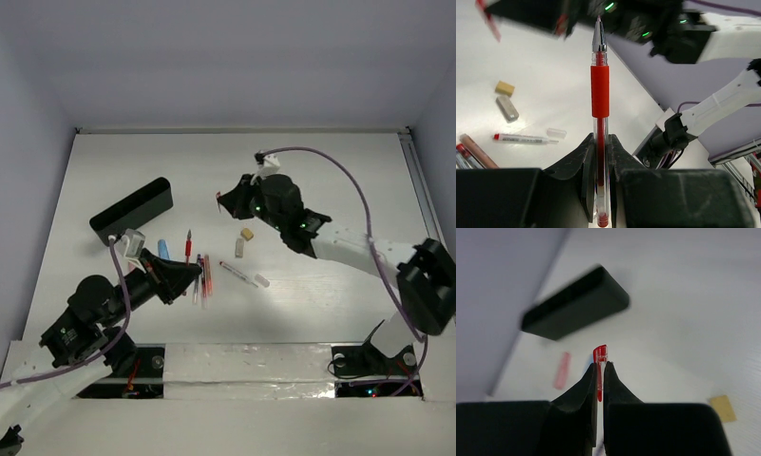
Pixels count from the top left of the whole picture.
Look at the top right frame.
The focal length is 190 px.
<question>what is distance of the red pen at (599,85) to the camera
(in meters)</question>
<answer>Roughly 0.101 metres.</answer>
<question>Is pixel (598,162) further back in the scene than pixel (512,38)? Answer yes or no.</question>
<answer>No.</answer>
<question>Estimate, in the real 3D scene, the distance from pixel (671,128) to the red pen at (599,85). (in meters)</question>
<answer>Roughly 0.455 metres.</answer>
